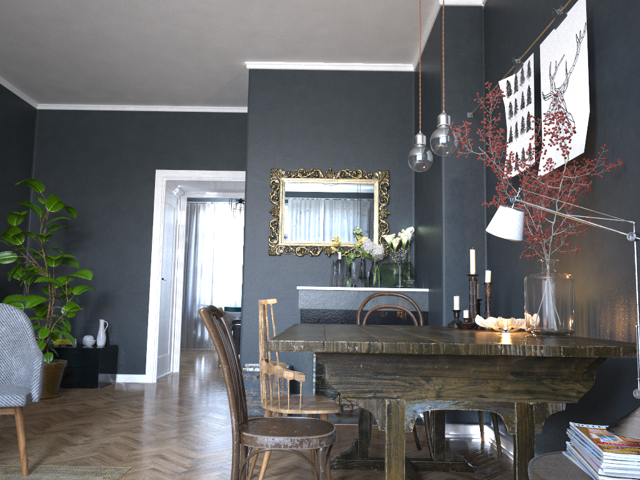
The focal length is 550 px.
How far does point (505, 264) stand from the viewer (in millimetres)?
3348

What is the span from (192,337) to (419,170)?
28.3 feet

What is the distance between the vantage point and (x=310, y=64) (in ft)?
16.3

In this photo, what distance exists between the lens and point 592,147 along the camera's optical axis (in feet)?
7.51

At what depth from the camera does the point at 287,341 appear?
1515 mm

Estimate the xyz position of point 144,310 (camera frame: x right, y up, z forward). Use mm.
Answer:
(-1871, -662, 5914)

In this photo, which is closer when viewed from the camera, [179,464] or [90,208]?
[179,464]

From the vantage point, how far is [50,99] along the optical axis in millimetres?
5976

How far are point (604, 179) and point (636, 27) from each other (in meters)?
0.56

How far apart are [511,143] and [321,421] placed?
6.05 ft

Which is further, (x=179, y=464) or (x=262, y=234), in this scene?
(x=262, y=234)

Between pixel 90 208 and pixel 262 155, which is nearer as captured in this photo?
pixel 262 155

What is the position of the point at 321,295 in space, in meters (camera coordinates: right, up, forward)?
(0.01, -0.35, 4.19)

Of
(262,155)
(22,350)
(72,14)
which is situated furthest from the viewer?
(262,155)

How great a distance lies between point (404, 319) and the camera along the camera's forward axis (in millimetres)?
4189

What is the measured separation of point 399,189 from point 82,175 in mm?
3518

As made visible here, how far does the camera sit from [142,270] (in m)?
5.96

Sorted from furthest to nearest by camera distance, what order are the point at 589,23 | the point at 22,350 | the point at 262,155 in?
1. the point at 262,155
2. the point at 22,350
3. the point at 589,23

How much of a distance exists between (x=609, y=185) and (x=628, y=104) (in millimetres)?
308

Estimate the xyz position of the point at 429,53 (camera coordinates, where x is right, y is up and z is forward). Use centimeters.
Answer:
(85, 153, 433)

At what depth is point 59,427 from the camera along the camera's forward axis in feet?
11.9

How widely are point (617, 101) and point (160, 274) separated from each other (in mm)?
4851

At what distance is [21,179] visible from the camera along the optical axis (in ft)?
19.2
